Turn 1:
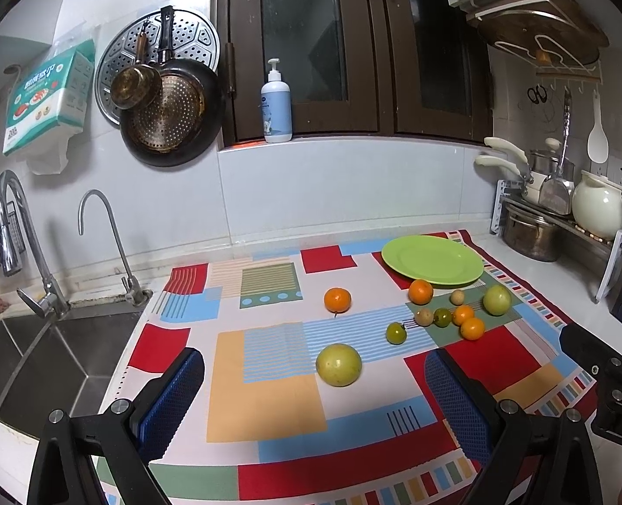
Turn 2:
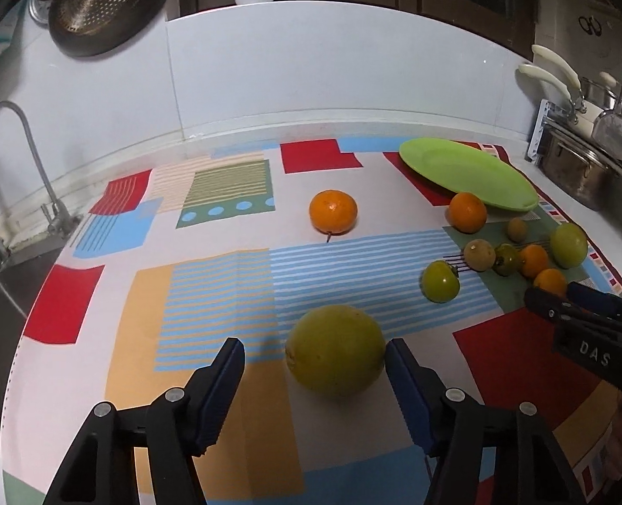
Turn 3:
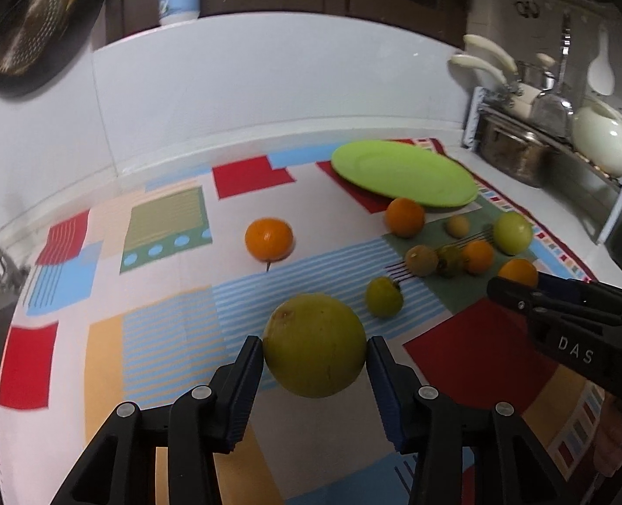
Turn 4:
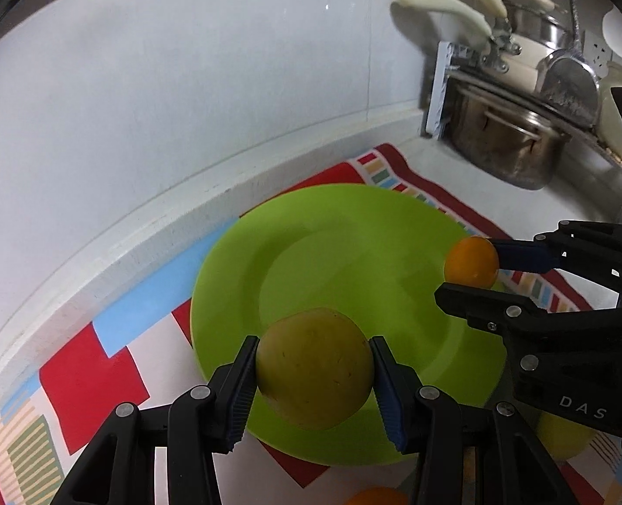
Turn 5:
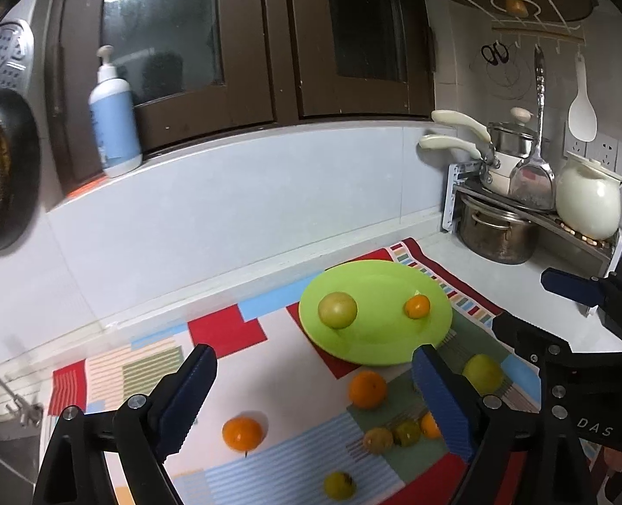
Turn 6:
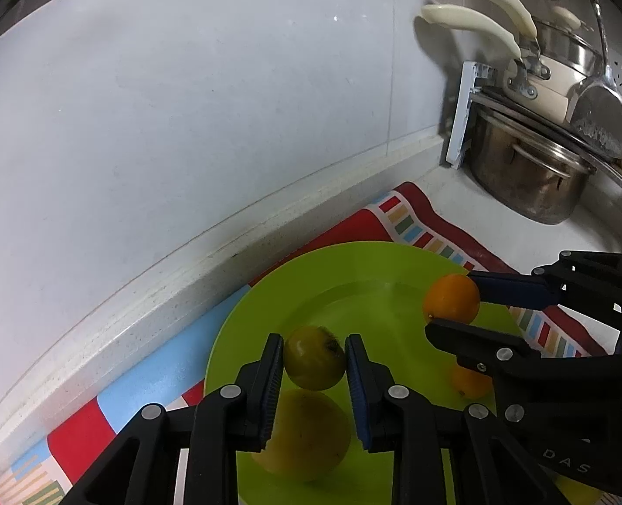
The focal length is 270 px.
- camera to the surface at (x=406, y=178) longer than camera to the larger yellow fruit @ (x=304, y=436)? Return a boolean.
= True
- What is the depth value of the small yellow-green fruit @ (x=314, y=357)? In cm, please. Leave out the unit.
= 9.9
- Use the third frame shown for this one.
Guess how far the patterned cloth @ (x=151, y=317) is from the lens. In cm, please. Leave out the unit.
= 18.5
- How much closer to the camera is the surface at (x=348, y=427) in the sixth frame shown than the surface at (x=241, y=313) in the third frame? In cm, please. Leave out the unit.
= 8.3
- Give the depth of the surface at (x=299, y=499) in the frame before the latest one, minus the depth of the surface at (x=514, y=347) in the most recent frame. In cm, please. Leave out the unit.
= 8.5
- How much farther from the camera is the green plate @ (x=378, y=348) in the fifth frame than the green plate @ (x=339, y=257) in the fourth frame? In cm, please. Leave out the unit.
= 10.6
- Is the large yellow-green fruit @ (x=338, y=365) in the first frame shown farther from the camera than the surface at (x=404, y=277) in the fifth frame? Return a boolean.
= False
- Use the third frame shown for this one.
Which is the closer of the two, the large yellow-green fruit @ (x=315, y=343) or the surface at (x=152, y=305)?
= large yellow-green fruit @ (x=315, y=343)
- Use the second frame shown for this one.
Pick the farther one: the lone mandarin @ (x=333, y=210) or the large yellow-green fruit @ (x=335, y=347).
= lone mandarin
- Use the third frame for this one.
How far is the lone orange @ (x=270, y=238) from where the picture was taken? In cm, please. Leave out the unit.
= 21.3
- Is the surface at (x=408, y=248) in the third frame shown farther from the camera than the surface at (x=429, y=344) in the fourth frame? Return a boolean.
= True
